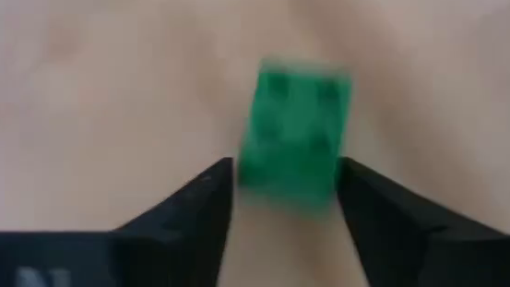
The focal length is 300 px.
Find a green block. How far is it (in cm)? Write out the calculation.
Position in the image: (289, 156)
Endpoints: (281, 201), (307, 72)
Size in the image = sqrt((307 - 281)^2 + (201 - 72)^2) = 132 px
Real size ≈ 4.5 cm
Depth = focal length * real size / size in the image = 300 * 4.5 / 132 = 10.2 cm
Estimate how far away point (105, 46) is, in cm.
13.5
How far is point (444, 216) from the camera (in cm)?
6.4
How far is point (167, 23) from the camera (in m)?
0.134
